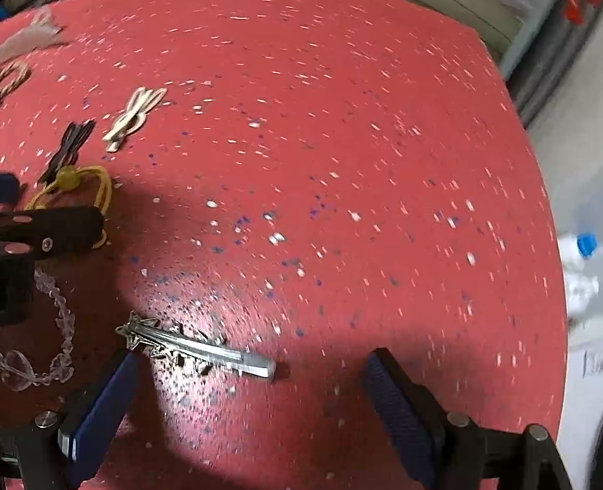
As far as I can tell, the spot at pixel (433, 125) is 18 cm from the camera.
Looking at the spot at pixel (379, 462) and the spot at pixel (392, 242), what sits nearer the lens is the spot at pixel (379, 462).
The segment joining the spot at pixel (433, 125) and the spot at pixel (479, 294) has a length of 11 cm.
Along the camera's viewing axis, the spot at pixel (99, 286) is 12 cm out.
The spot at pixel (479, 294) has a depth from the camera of 14 cm.
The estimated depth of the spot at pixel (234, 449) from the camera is 10 cm.
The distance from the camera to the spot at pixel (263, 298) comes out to 13 cm.
